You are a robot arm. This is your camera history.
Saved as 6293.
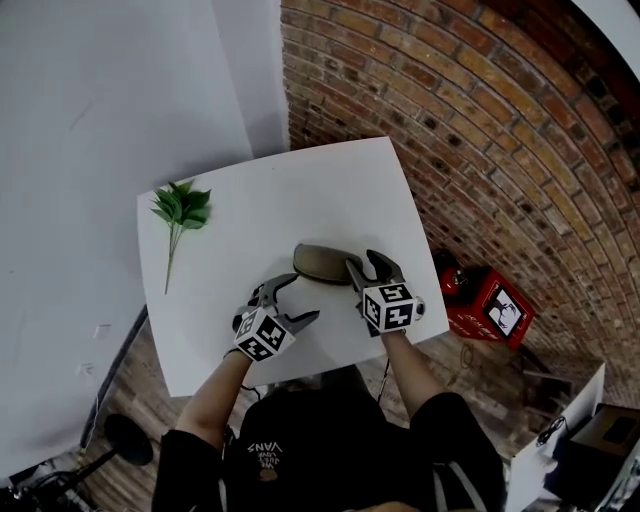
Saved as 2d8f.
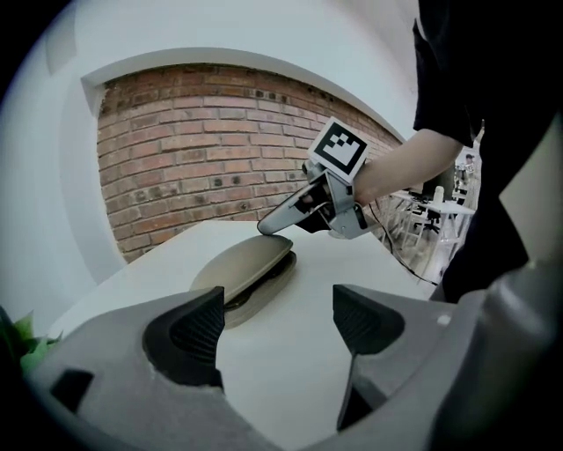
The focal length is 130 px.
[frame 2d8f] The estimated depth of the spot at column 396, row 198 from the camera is 50.6 inches.
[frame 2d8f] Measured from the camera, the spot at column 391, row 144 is 48.4 inches away.
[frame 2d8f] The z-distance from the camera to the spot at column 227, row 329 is 4.8 inches.
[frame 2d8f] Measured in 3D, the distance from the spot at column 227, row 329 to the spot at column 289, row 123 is 31.1 inches.
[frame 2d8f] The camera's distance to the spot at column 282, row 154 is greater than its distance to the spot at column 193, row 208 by 5.2 inches.
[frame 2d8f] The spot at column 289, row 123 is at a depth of 23.0 inches.
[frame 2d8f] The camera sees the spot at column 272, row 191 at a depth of 25.2 inches.
